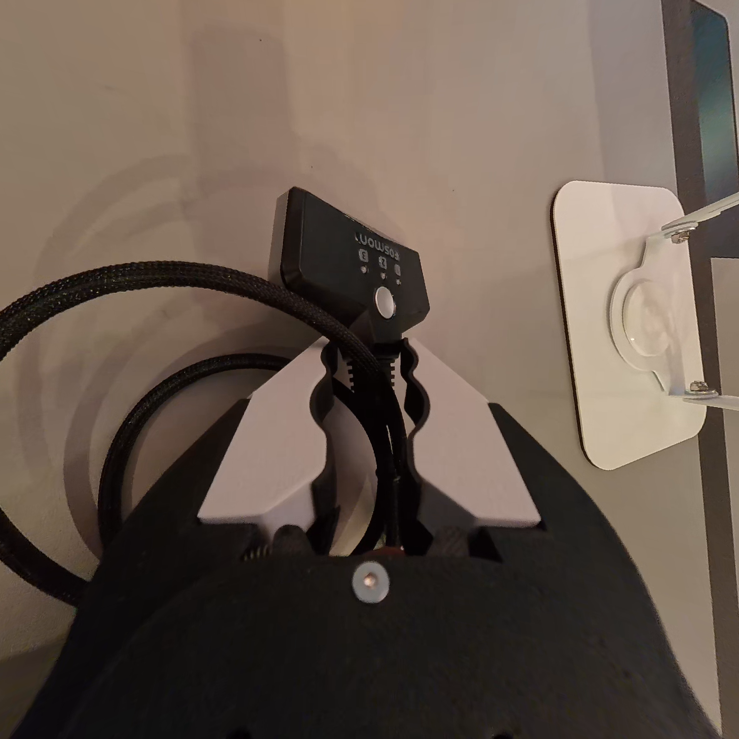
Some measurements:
The point at (425, 13) is how far from the camera in centimeters? Answer: The camera is separated from the point at (425, 13) by 19.8 cm.
From the camera, how far is the point at (483, 368) in centimeters? Answer: The distance from the camera to the point at (483, 368) is 20.9 cm.
in the picture how much farther away the point at (455, 217) is than the point at (311, 295)
Use centimeters. Answer: The depth offset of the point at (455, 217) relative to the point at (311, 295) is 8.6 cm.
Measured from the camera, is the point at (15, 53) farther than the point at (577, 40)? Answer: no
What distance is the point at (77, 301) from the camera at in centimeters? Answer: The camera is separated from the point at (77, 301) by 9.3 cm.
How far is the point at (577, 40) from the point at (455, 217) in centimeters? Answer: Taking depth into account, the point at (577, 40) and the point at (455, 217) are 20.2 cm apart.
